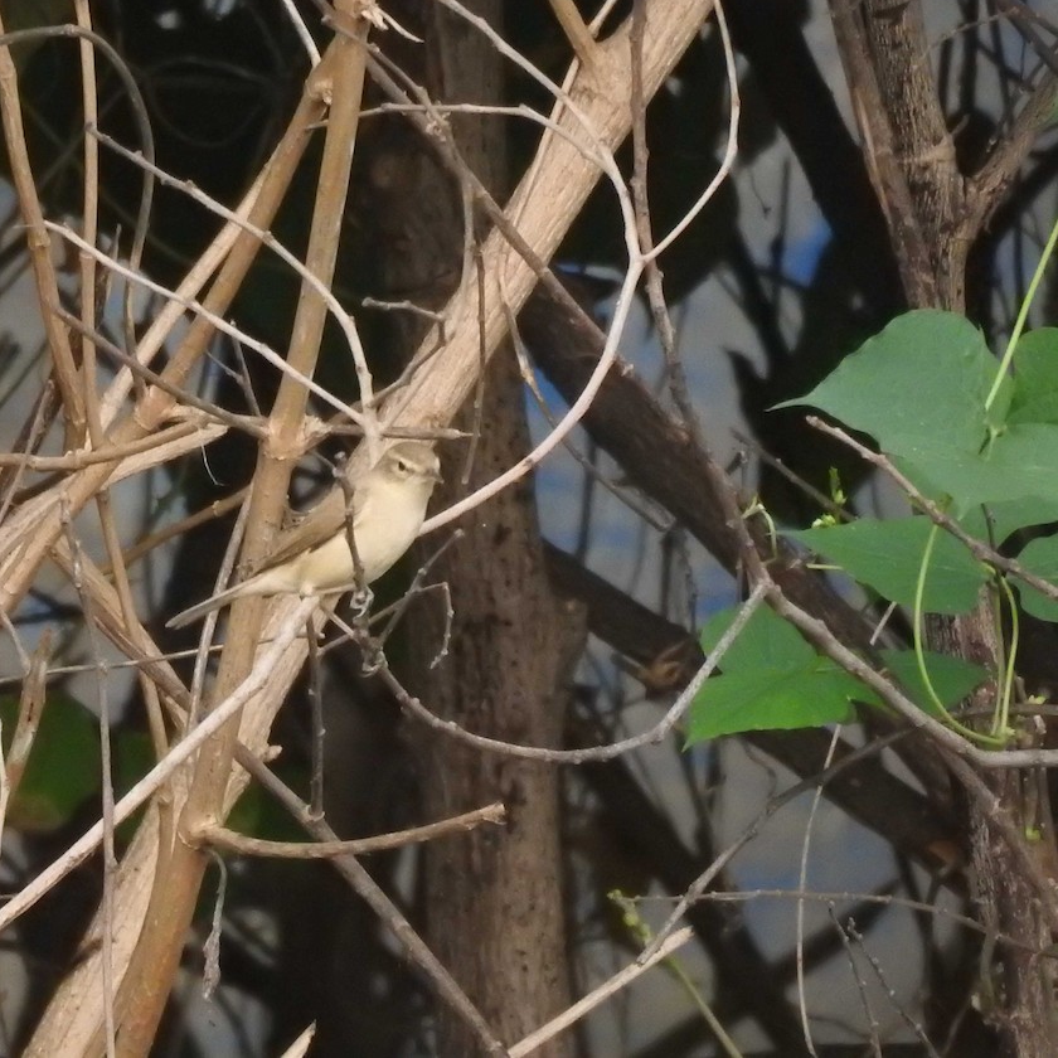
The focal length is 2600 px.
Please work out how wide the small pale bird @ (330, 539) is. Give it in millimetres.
I'd put it at 36 millimetres.
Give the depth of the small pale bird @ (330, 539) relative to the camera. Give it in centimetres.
That's 97 centimetres.
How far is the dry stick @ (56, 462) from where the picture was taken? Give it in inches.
About 36 inches.
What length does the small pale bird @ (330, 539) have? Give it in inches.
About 5 inches.
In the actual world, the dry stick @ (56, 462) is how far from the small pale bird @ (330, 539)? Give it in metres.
About 0.12 metres.
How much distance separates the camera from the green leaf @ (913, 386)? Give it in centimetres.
About 88 centimetres from the camera.
